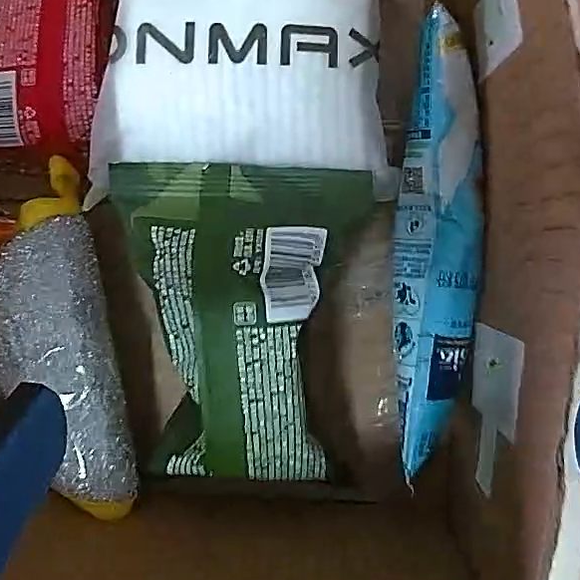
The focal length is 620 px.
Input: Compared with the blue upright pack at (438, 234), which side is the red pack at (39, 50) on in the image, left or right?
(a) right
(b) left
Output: b
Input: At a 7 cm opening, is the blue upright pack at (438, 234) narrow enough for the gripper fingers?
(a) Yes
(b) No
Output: a
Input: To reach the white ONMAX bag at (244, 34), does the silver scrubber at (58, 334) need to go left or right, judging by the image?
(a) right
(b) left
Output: a
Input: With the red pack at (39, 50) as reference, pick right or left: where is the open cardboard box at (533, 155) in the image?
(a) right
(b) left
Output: a
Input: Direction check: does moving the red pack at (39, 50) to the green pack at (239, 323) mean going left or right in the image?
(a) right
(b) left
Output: a
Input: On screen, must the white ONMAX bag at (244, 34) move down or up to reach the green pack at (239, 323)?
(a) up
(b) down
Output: b
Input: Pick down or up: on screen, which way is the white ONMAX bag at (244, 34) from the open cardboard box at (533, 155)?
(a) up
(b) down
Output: a
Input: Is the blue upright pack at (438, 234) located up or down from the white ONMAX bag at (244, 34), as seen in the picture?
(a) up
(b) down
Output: b
